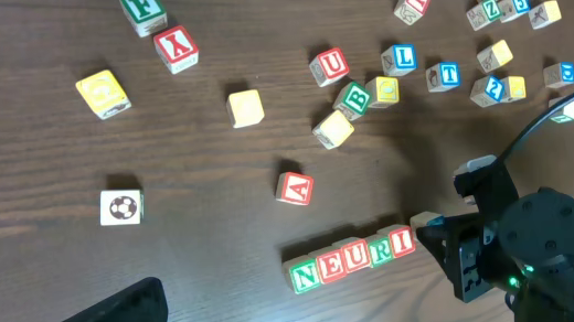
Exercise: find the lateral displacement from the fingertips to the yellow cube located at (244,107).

left by 9.4 cm

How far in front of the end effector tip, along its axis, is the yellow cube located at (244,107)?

28.5 cm

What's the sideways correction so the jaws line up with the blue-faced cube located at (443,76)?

right by 13.6 cm

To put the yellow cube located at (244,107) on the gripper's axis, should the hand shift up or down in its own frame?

down

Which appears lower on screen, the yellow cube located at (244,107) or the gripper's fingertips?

the gripper's fingertips

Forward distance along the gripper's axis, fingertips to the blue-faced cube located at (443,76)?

39.8 cm

